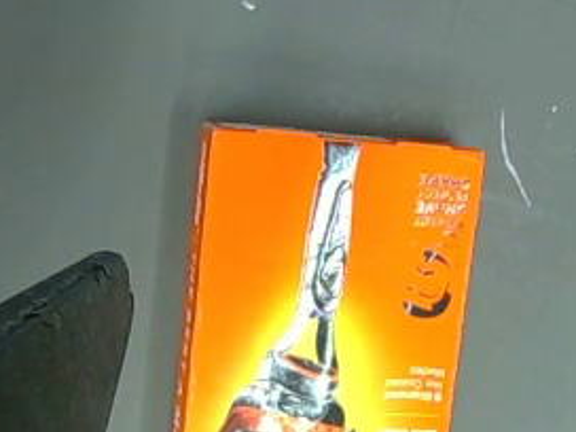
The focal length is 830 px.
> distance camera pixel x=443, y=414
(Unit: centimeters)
30.8 cm.
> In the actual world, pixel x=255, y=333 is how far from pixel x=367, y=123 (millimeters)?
87 mm.
